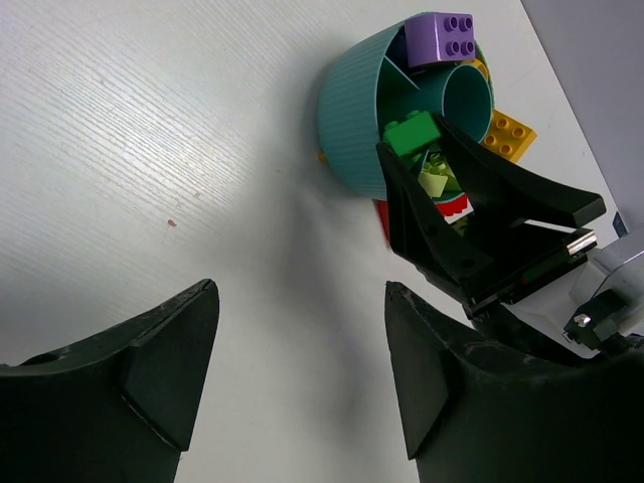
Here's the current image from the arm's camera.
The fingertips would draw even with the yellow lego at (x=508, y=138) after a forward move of 20 cm.
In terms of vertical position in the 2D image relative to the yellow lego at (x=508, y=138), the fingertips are further down.
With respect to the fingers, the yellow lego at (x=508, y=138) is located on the right.
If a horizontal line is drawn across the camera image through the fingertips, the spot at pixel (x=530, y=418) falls below it.
